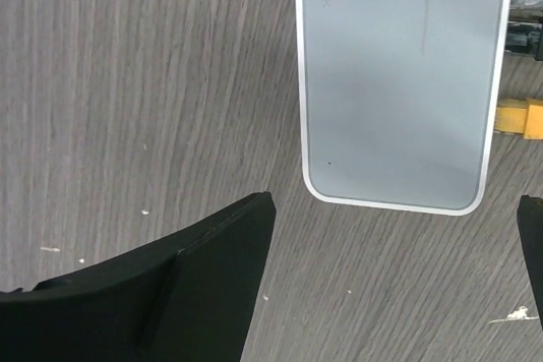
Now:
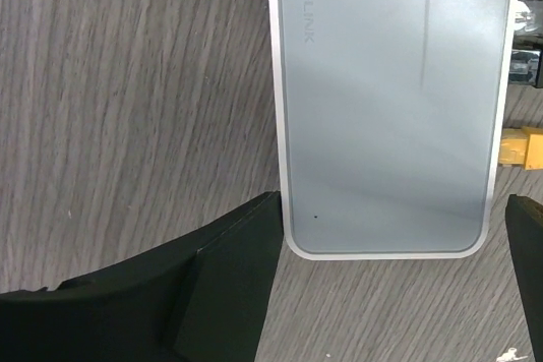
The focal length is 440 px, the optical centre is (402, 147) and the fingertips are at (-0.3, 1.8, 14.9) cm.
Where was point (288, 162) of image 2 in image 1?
[307, 114]
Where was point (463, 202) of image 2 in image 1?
[462, 164]
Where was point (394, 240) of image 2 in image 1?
[401, 193]
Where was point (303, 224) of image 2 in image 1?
[319, 170]
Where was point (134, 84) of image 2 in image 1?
[190, 39]
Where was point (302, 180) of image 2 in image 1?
[318, 131]
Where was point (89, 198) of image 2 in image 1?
[159, 134]
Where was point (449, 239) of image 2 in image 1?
[451, 197]
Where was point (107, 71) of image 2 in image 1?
[170, 28]
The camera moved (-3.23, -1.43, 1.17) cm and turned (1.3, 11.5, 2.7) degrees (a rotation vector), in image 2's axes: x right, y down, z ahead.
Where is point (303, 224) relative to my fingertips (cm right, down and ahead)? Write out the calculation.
In image 1: (319, 170)
Lens distortion: small
Without the rotation = (319, 170) rotated by (-1.3, -11.5, -2.7) degrees = (224, 188)
Disparity in x = 224 - 303 = -79 px
Pixels from centre = 224 - 402 = -178 px
Depth = (focal length * move right - pixels from centre * move ahead) / disparity = (440 * (-3.23) - (-178) * 1.17) / (-79) = (-1421.2 - (-208.26)) / (-79) = -1212.94 / (-79) = 15.4 cm
Right of the camera = (x - centre x) * depth / focal length = (303 - 402) * 15.4 / 440 = -3.5 cm
Down from the camera = (y - centre y) * depth / focal length = (224 - 147) * 15.4 / 440 = 2.7 cm
Offset = (right, down, depth) - fingertips = (-3.5, 2.7, 15.4) - (-0.3, 1.8, 14.9) = (-3.2, 0.9, 0.5) cm
If I closed now, would that point be between the fingertips? maybe
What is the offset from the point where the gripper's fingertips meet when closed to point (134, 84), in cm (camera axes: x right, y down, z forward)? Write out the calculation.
In image 1: (190, 39)
Lens distortion: small
Without the rotation = (190, 39) rotated by (-1.3, -11.5, -2.7) degrees = (64, 50)
Disparity in x = 64 - 134 = -70 px
Pixels from centre = 64 - 402 = -338 px
Depth = (focal length * move right - pixels from centre * move ahead) / disparity = (440 * (-3.23) - (-338) * 1.17) / (-70) = (-1421.2 - (-395.46)) / (-70) = -1025.74 / (-70) = 14.7 cm
Right of the camera = (x - centre x) * depth / focal length = (134 - 402) * 14.7 / 440 = -9.0 cm
Down from the camera = (y - centre y) * depth / focal length = (84 - 147) * 14.7 / 440 = -2.1 cm
Offset = (right, down, depth) - fingertips = (-9.0, -2.1, 14.7) - (-0.3, 1.8, 14.9) = (-8.7, -3.9, -0.2) cm
If I closed now, would that point be between the fingertips? no
